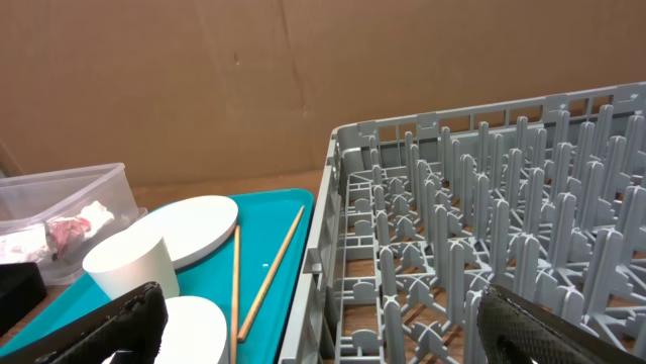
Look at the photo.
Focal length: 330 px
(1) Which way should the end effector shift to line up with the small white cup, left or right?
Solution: left
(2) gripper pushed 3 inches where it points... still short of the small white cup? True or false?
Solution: True.
